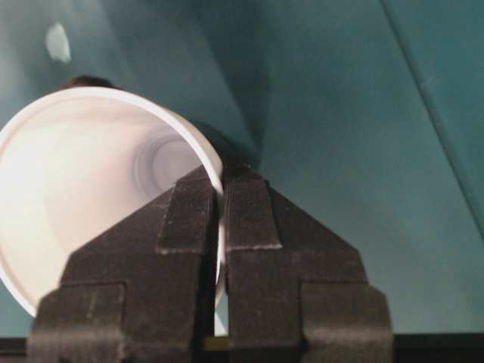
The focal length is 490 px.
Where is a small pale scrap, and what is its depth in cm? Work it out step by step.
Location: (56, 37)
Endpoints: (46, 47), (68, 40)
Size in pixels = √((68 − 46)² + (47 − 40)²) = 23 px
True size ≈ 1.1 cm
Distance = focal length × true size / size in pixels = 490 × 1.1 / 23 = 23.4 cm
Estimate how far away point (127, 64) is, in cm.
23.2
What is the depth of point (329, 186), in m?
0.243
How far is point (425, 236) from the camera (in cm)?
24.8
